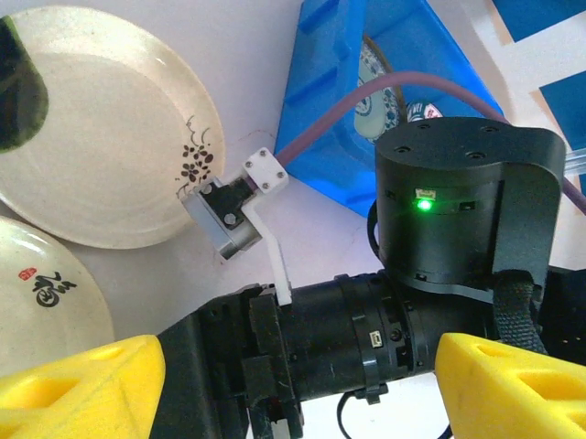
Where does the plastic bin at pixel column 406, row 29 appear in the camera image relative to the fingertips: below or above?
The plastic bin at pixel column 406, row 29 appears above the fingertips in the camera image.
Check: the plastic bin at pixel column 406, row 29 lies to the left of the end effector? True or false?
false
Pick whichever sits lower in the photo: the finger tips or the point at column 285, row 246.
The finger tips are lower in the photo.
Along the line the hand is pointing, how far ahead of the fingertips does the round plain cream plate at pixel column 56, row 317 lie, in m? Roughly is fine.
0.08 meters more.
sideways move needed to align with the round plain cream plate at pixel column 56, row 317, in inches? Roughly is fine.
From here, 5 inches left.
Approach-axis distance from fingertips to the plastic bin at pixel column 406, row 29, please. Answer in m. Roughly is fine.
Approx. 0.40 meters.
